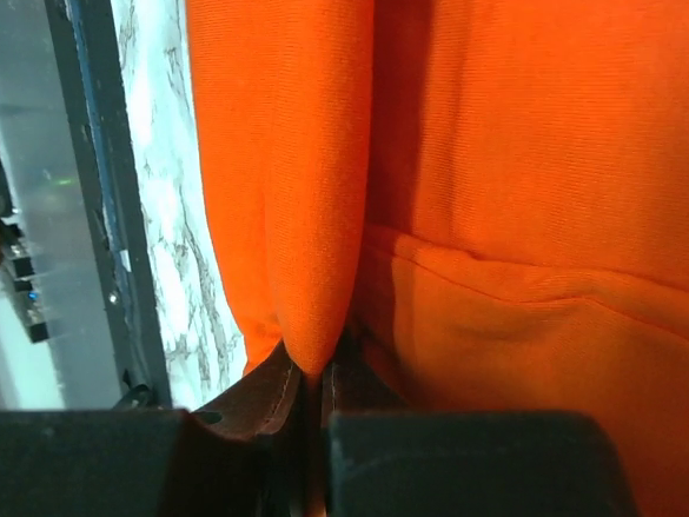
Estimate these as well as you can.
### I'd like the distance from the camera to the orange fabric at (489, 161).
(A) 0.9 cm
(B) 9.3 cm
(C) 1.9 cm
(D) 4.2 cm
B

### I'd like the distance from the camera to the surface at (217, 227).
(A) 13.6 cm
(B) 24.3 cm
A

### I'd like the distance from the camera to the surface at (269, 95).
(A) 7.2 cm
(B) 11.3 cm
B

